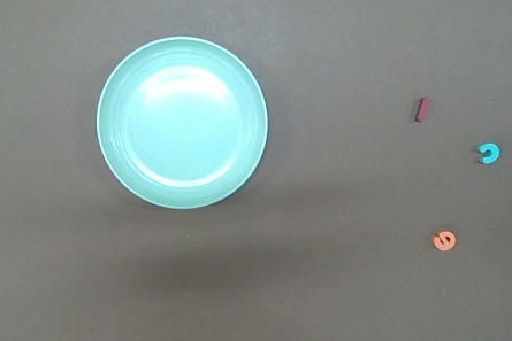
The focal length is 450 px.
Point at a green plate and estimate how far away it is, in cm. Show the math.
Position in the image: (182, 115)
Edge pixels: (143, 46), (220, 199)
Span in pixels = sqrt((220 - 143)^2 + (199 - 46)^2) = 171 px
Physical span: about 19.7 cm
Depth = focal length * physical span / span in pixels = 450 * 19.7 / 171 = 51.8 cm
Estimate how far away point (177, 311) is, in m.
0.583
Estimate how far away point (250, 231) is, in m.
0.562
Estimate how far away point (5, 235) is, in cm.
56.8
